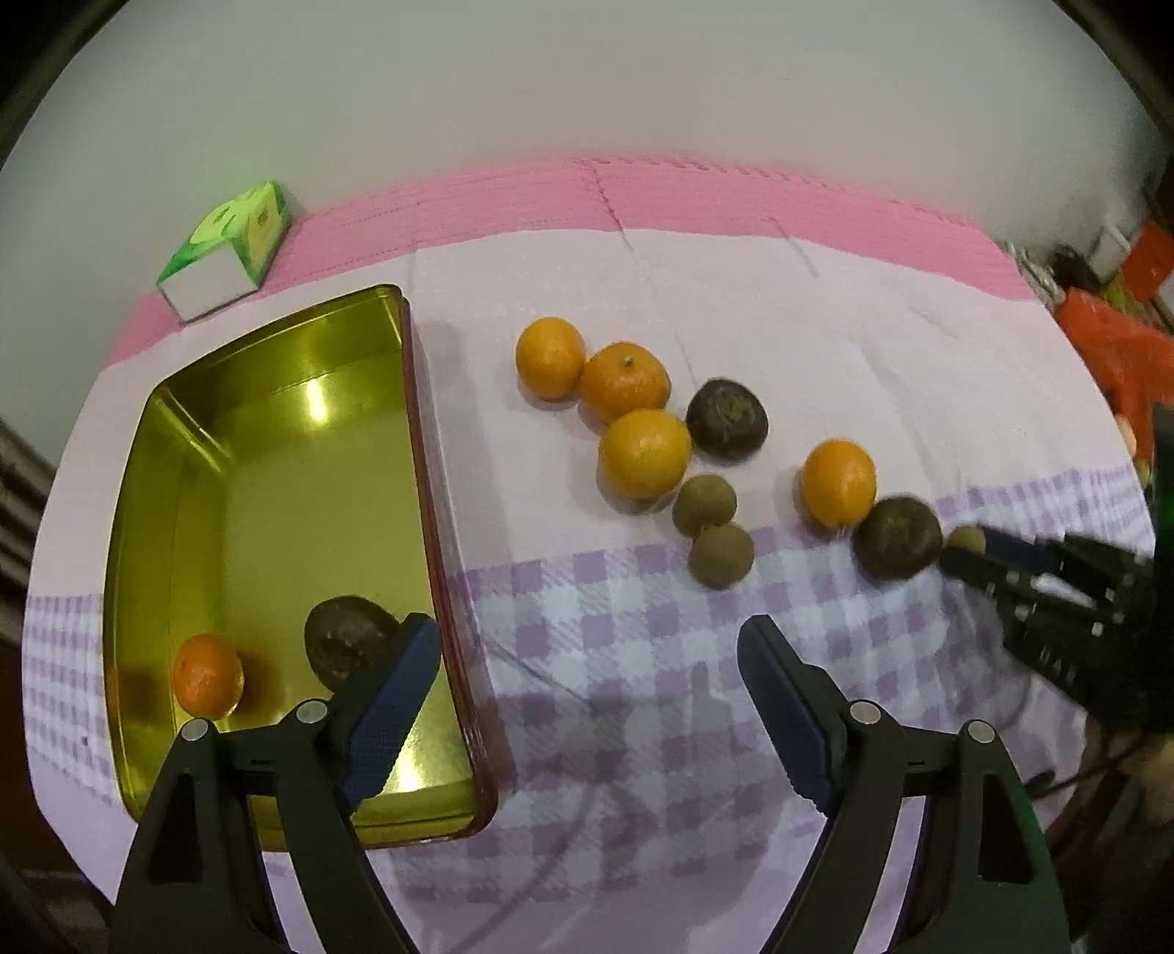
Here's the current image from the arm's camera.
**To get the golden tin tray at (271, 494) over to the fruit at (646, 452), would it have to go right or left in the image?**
Right.

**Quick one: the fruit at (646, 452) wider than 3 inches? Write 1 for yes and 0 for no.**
0

